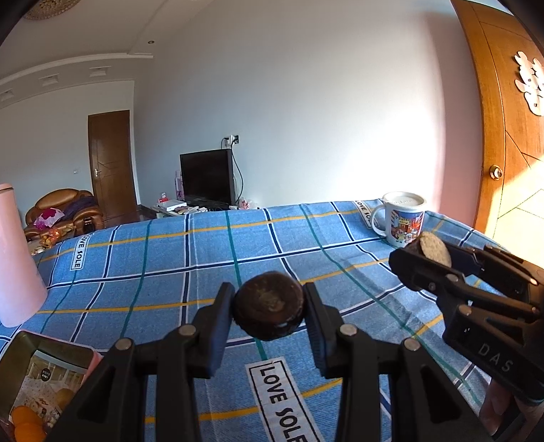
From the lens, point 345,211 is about 19 in away.
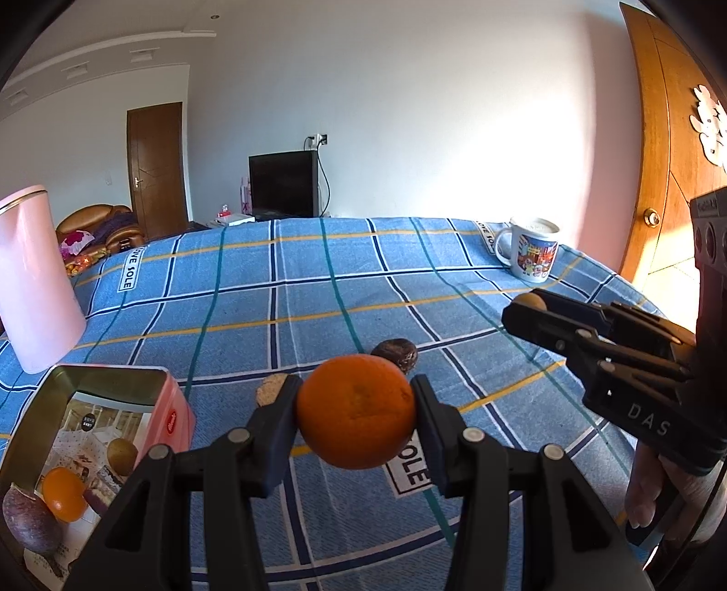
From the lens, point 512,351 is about 10 in away.
